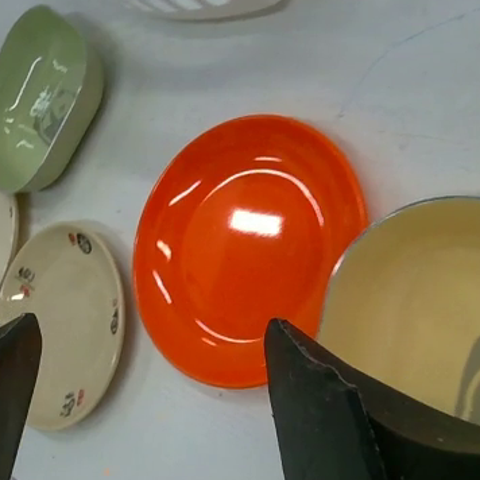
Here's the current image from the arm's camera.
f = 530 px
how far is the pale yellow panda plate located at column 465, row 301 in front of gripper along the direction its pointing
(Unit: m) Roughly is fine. 0.05 m.
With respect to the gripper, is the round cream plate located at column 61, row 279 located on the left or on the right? Left.
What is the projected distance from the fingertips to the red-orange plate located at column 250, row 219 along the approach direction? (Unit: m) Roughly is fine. 0.13 m.
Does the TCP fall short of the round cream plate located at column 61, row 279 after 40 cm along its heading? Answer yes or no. No.
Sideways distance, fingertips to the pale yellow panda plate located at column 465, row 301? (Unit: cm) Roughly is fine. Right by 13 cm.
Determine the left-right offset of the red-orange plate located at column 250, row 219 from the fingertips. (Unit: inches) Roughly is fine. Right by 2 in.
